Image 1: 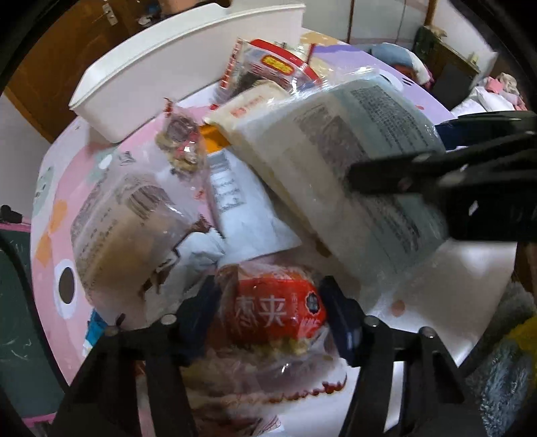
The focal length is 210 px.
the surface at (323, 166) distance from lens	11 cm
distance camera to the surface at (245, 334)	8 cm
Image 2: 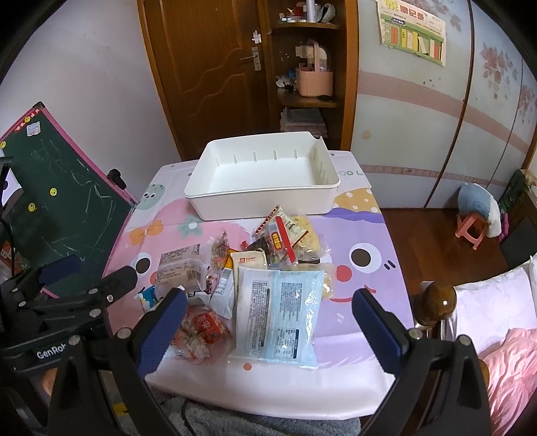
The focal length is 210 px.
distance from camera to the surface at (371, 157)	98 cm
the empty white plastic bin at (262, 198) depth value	39 cm
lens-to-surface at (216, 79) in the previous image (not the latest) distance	21 cm
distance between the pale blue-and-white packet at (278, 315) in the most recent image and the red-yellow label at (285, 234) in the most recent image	13 cm
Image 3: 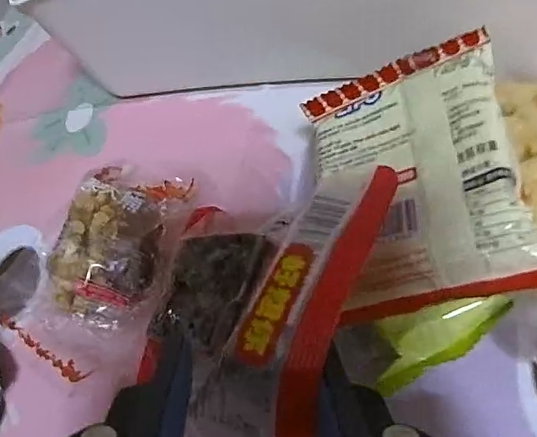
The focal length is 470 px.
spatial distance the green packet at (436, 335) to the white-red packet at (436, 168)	4 cm
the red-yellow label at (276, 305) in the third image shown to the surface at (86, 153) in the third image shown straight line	16 cm
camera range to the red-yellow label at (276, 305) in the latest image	11 cm
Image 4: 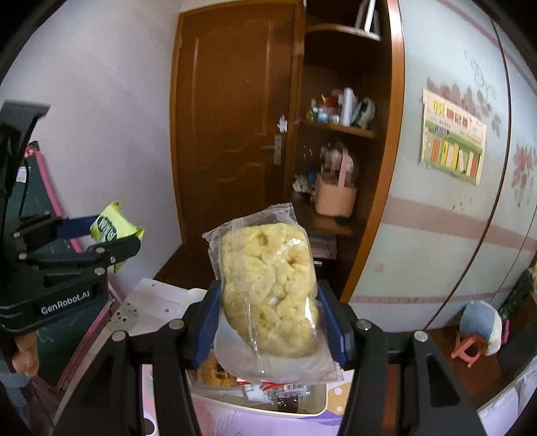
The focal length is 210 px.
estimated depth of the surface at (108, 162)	77 cm
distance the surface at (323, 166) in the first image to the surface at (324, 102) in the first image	4 cm
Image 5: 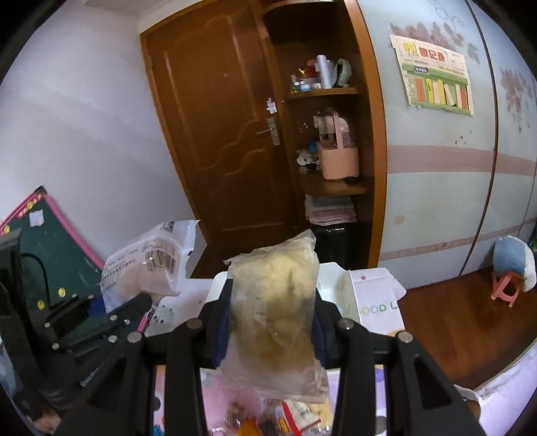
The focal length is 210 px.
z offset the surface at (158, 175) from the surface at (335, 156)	41 cm
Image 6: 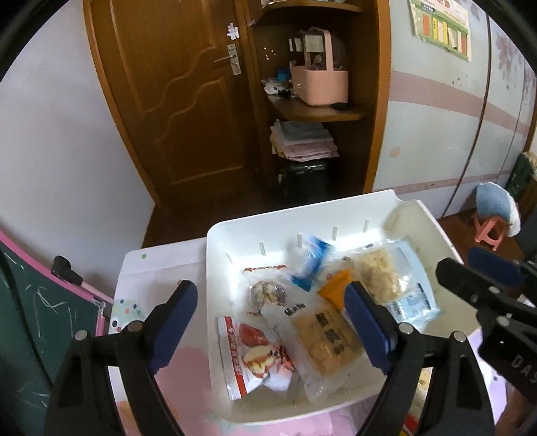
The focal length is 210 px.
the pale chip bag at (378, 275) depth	23 cm
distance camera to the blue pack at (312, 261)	29 cm
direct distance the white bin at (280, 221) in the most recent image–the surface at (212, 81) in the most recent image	107 cm
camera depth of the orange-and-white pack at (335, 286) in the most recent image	25 cm
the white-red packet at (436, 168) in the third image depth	11 cm
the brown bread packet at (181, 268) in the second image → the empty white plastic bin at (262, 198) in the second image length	20 cm
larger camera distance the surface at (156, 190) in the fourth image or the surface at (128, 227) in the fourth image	The surface at (156, 190) in the fourth image
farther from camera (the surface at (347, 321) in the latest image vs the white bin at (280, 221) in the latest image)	The white bin at (280, 221) in the latest image
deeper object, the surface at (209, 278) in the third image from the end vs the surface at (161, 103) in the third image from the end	The surface at (209, 278) in the third image from the end
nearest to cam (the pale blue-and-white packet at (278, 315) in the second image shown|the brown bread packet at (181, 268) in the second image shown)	The pale blue-and-white packet
